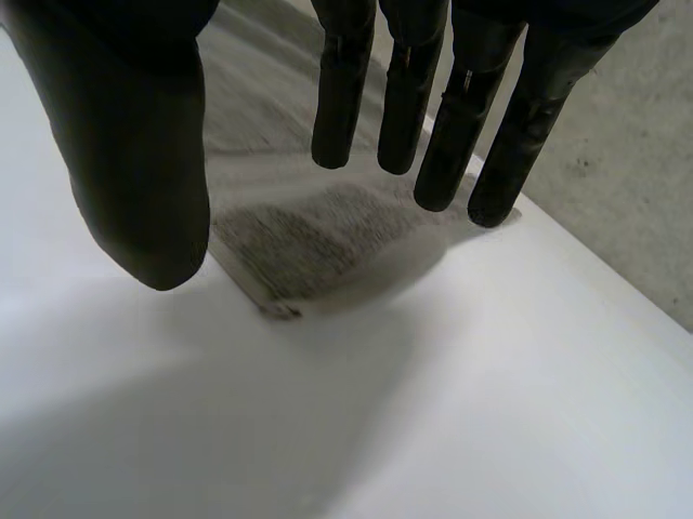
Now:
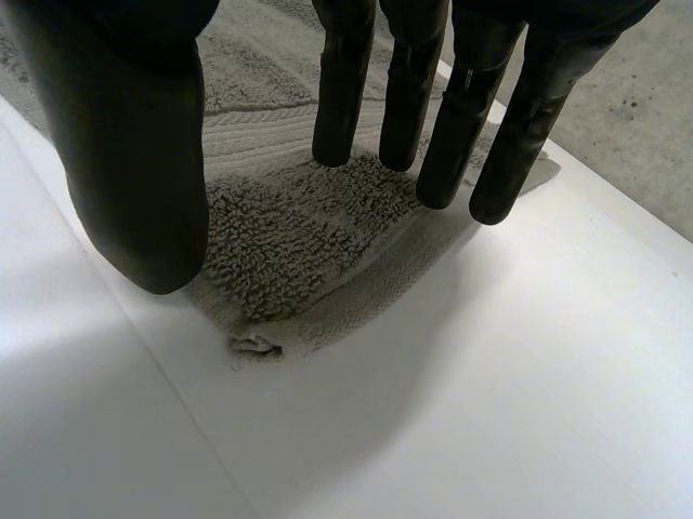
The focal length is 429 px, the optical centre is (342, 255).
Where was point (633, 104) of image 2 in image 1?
[586, 163]
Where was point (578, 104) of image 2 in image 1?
[541, 159]
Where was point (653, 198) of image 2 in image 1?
[601, 245]
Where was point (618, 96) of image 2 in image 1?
[574, 156]
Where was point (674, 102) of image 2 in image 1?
[618, 164]
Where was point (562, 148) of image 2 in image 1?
[527, 197]
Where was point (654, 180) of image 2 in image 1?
[602, 229]
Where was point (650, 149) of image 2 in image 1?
[599, 203]
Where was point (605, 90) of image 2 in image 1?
[563, 149]
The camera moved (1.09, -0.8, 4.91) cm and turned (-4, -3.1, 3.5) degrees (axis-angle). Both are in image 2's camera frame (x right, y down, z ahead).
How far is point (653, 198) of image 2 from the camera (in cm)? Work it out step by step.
Same point in image 1: (601, 245)
Lens distortion: small
Without the rotation = (601, 245) rotated by (4, 3.1, -3.5) degrees = (633, 197)
Shift in x = 633 − 653 = -20 px
Pixels from centre = 633 − 342 = 291 px
Depth = (focal length × move right − pixels from centre × move ahead) / shift = (429 × 1.09 − 291 × 4.91) / (-20) = (467.61 − 1428.81) / (-20) = -961.2 / (-20) = 48.1 cm
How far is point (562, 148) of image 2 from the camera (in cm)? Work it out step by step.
Same point in image 1: (527, 197)
Lens distortion: small
Without the rotation = (527, 197) rotated by (4, 3.1, -3.5) degrees = (553, 152)
Shift in x = 553 − 562 = -9 px, too small to triangulate
Depth by eye ≈ 51.8 cm
